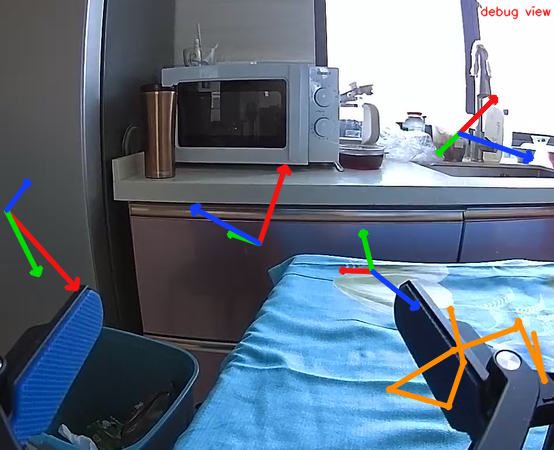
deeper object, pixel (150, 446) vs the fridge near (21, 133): The fridge near (21, 133)
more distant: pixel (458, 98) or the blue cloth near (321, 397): Pixel (458, 98)
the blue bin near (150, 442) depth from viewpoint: 261 millimeters
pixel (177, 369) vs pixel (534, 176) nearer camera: Pixel (177, 369)
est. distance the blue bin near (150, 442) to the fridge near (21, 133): 624 millimeters
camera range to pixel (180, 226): 720 millimeters
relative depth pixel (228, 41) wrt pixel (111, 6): 524 millimeters
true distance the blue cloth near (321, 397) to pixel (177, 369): 203 millimeters
